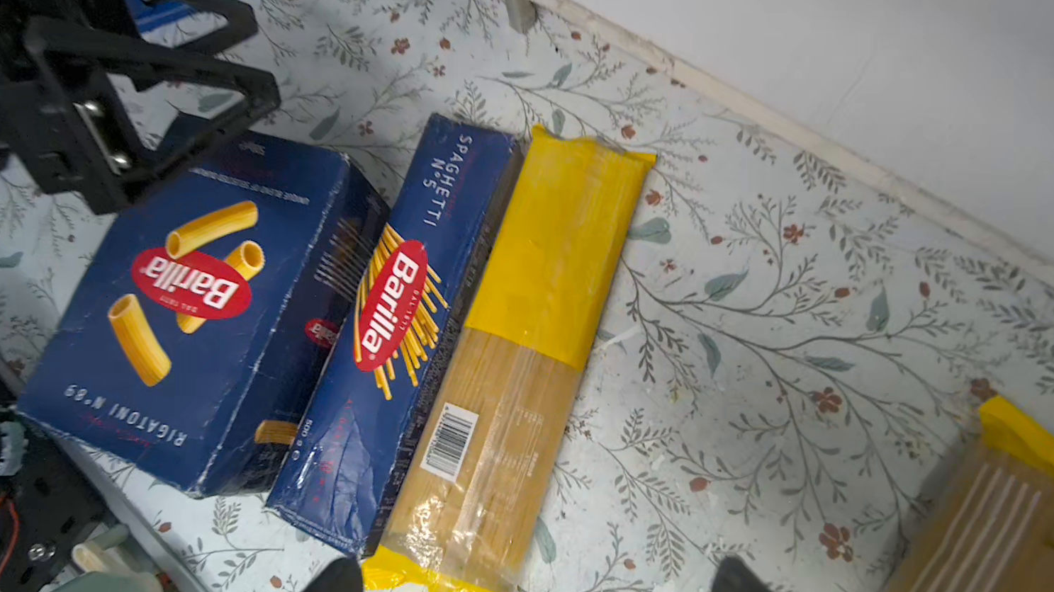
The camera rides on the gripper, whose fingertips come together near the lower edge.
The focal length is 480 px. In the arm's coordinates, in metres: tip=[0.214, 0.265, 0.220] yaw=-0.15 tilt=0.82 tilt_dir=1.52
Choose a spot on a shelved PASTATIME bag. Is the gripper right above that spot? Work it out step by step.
Shelved PASTATIME bag: pixel (463, 521)
Spot straight below the gripper: (567, 524)
Offset right in the image ~ -0.058 m
Offset up in the image ~ 0.003 m
Image right, in the arm's axes = (cos(yaw), sin(yaw)) = (cos(-0.15), sin(-0.15)) = (0.989, -0.149)
Image up, in the arm's axes = (-sin(yaw), cos(yaw)) = (0.149, 0.989)
Move = offset right * image right + offset up * image up = -0.058 * (0.989, -0.149) + 0.003 * (0.149, 0.989) = (-0.057, 0.012) m
Target = tip + move = (0.214, 0.265) + (-0.057, 0.012) = (0.157, 0.277) m
Length of the move = sqrt((-0.057)**2 + 0.012**2) = 0.058 m
Lined up (within 0.02 m)? 0.058 >= 0.02, so no
